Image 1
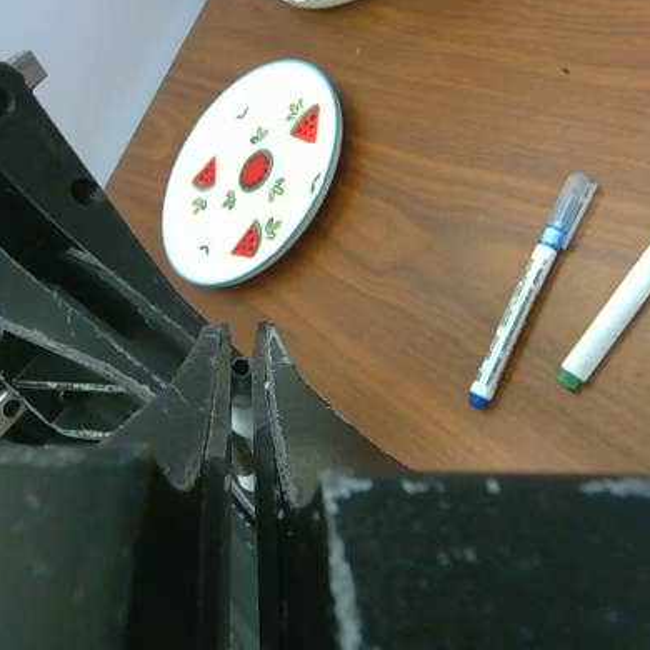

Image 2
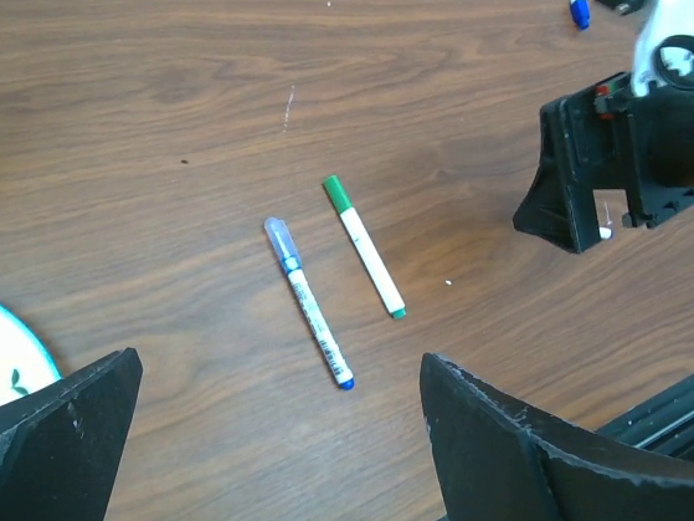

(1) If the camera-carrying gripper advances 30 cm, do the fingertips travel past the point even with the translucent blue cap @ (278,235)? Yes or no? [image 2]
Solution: Yes.
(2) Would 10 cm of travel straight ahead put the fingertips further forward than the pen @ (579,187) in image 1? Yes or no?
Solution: No.
